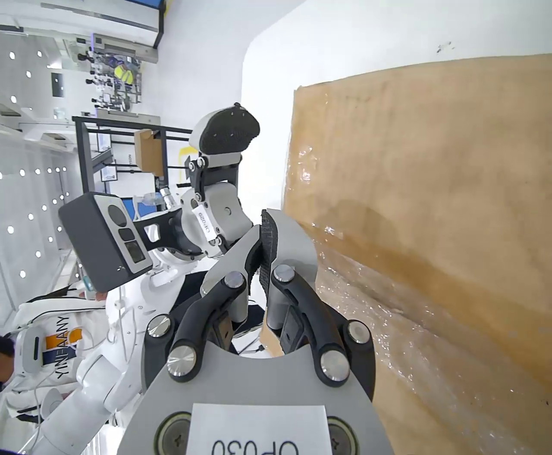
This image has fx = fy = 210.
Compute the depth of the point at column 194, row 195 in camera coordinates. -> Estimated at 0.197m.
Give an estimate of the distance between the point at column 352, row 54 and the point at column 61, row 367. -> Just about 1.117m.
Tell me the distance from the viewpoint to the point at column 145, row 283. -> 0.287m.
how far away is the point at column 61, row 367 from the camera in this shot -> It's 0.614m away.
